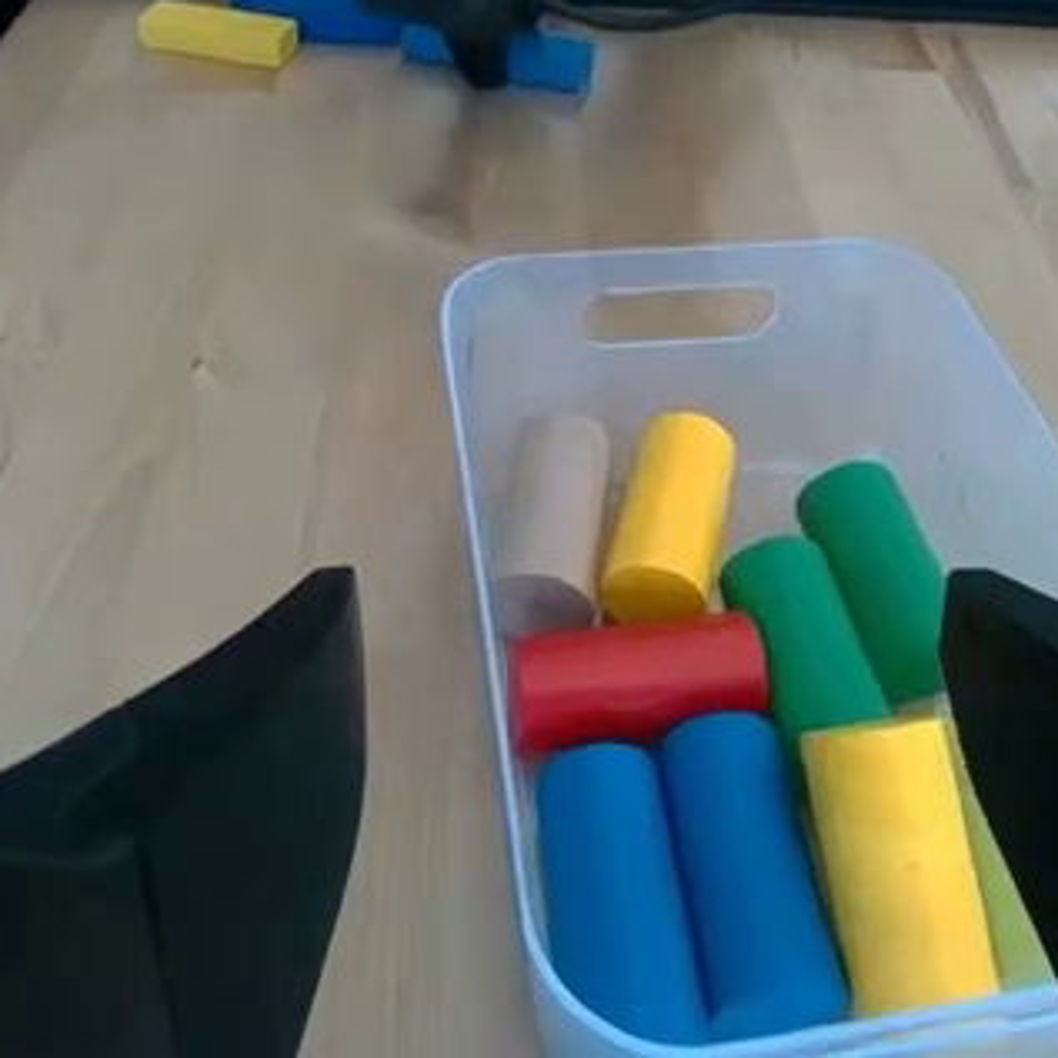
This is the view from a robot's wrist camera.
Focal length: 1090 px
Operator: Tap the green block at (x=852, y=508) on its right side, camera view. Does the green block at (x=852, y=508) end up closer or farther, relative to the red block at (x=622, y=679)?
Robot: Closer.
Operator: Would the claim 'the green block at (x=852, y=508) sits to the left of the red block at (x=622, y=679) from the camera's view' be accurate?
Robot: No.
Operator: Hit the blue block at (x=772, y=969) sideways toward the farthest side edge of the frame. Which way is that, left or right?
Robot: Left.
Operator: If y increases upward from the bottom of the image, is the y of the red block at (x=622, y=679) minus the y of the green block at (x=852, y=508) negative or positive?
Robot: Negative.
